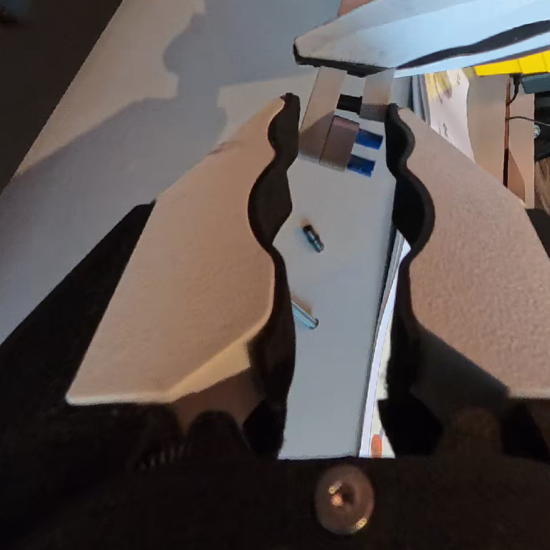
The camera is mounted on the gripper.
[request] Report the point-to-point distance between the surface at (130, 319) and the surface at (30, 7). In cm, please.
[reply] 9.8
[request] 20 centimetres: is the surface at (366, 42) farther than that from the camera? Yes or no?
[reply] no
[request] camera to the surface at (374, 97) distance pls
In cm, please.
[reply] 13.3
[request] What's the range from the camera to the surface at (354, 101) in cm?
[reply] 13.7
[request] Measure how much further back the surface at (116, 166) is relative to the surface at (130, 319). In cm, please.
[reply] 9.4
